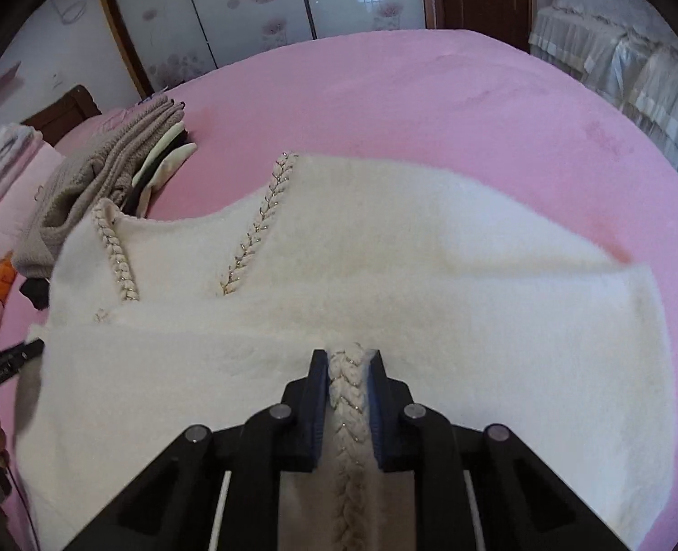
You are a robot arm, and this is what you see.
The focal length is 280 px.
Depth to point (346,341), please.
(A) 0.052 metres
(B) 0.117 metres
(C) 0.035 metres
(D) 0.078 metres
B
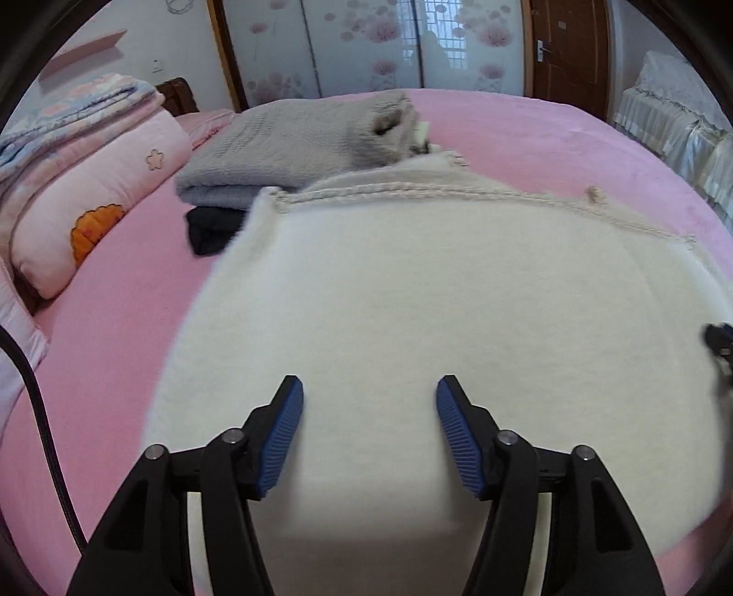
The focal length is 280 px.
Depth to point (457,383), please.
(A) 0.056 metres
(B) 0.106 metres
B
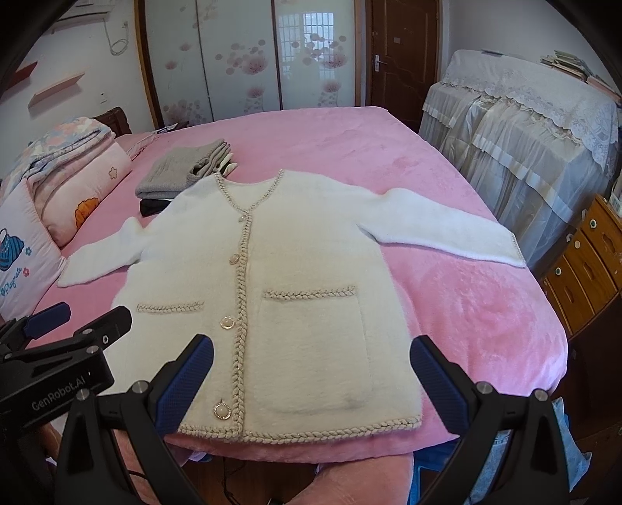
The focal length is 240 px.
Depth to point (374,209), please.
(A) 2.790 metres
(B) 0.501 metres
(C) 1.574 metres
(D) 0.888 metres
B
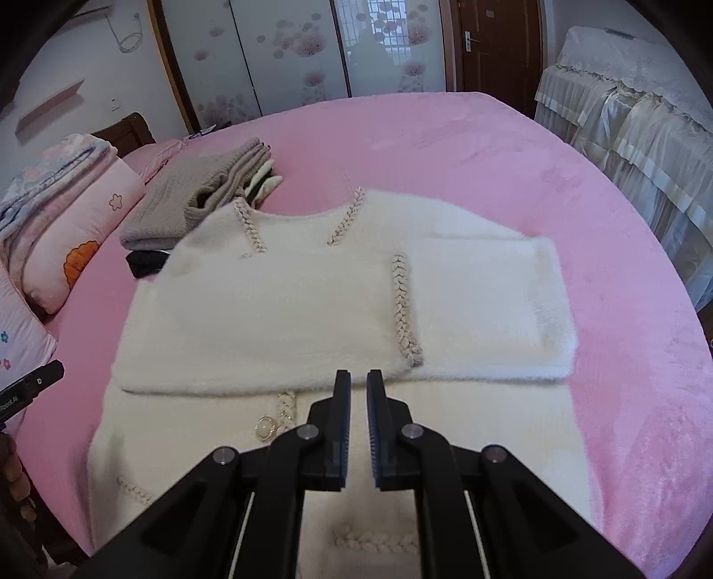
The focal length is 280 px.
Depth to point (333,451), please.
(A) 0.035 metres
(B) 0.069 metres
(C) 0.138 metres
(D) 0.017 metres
B
